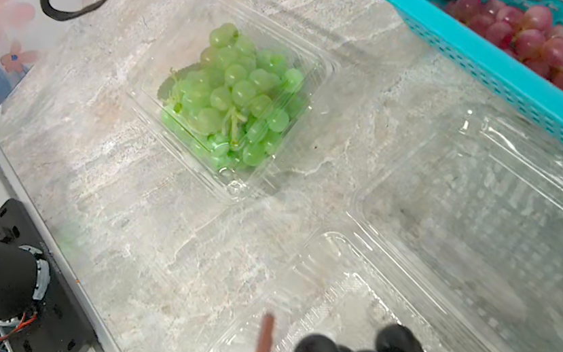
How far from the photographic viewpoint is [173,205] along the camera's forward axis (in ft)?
1.47

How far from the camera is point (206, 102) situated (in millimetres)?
390

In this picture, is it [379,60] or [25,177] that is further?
[25,177]

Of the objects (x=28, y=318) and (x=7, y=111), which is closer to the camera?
(x=28, y=318)

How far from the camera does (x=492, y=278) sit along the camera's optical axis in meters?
0.33

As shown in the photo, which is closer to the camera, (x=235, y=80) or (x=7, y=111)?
(x=235, y=80)

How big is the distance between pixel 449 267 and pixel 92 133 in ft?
1.32

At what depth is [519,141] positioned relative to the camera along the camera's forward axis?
0.35 meters

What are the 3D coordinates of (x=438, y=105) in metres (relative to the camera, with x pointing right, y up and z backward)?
(0.130, 0.056, -0.382)

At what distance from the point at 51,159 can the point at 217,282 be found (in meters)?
0.28

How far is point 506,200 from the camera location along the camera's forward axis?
1.116 ft

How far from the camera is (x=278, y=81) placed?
40.7 centimetres

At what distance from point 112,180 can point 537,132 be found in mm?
403

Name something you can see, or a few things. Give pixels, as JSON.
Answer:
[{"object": "open clear container", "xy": [532, 239]}]

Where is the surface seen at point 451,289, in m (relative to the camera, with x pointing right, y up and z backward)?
(0.121, -0.074, -0.335)

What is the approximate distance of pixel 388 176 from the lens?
379 mm

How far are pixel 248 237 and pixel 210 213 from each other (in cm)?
4.7

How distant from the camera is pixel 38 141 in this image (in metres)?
0.56
